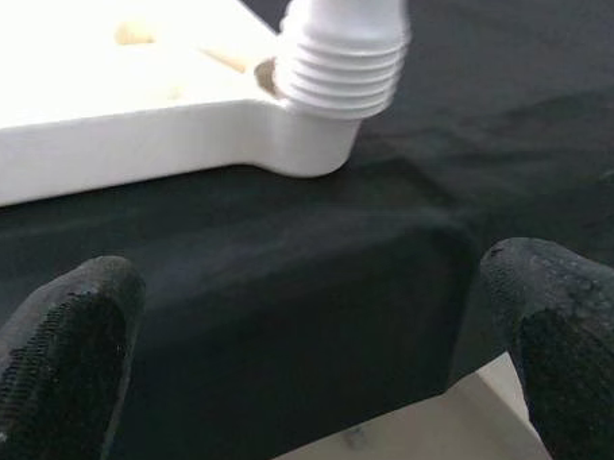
- Range to the spot at pixel (362, 240) (mm)? Leave out the unit.
= 200
- Who is nearer to the camera, the spot at pixel (553, 145) or the spot at pixel (312, 240)?
= spot at pixel (312, 240)
- How far off is the spot at pixel (26, 275) from whoever took this picture (mm)? Leave out the unit.
= 161
- Now find how far the spot at pixel (553, 145) is from the spot at pixel (243, 186). Give it in mm. Leave out the unit.
= 182
- Is the spot at pixel (439, 224) out past 120 mm from the camera? Reply YES or NO.
= YES
